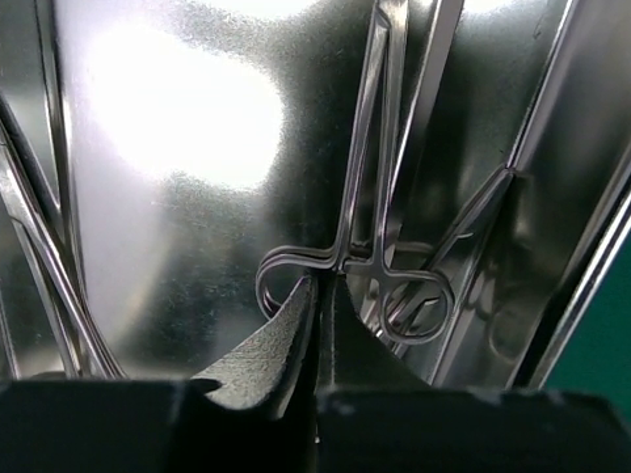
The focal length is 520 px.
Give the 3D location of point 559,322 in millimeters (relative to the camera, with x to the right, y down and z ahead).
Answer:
(47, 17, 98)

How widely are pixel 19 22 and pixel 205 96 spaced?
46 mm

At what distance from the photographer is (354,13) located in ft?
0.374

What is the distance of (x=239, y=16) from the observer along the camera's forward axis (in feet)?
0.385

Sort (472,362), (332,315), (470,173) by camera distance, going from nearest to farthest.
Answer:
(332,315)
(470,173)
(472,362)

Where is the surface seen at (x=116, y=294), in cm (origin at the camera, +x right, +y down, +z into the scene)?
(-6.2, 1.8, 16.5)

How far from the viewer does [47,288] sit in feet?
0.533

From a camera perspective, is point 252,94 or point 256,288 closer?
point 252,94

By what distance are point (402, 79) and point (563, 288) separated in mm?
59

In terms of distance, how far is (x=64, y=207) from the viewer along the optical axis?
15.0cm

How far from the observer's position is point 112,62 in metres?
0.126

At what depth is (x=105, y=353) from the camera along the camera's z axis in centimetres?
17.7

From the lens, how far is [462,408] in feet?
0.105

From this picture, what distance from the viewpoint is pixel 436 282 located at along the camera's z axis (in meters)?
0.144

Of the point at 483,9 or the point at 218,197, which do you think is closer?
the point at 483,9

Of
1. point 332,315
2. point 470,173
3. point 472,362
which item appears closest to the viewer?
point 332,315

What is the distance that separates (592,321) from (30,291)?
174 mm

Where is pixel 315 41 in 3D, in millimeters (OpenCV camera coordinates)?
(0, -45, 118)

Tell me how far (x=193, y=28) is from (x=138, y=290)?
8.2cm

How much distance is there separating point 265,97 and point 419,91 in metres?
0.037

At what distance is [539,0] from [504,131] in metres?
0.030

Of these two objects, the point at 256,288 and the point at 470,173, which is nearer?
the point at 470,173

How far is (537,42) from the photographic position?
11.2 cm
